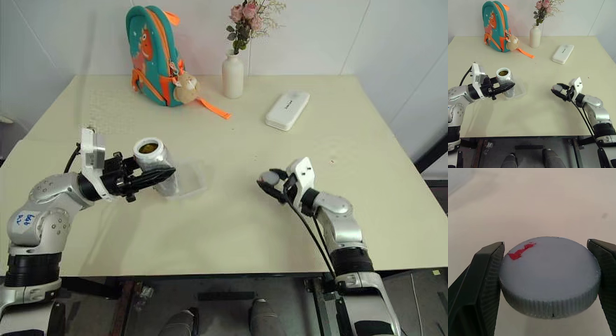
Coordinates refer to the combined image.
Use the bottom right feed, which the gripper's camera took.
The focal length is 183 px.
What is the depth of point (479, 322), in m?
0.060
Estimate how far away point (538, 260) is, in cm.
8.5
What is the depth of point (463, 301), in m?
0.058
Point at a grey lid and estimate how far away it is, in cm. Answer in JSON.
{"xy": [548, 273], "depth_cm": 7.8}
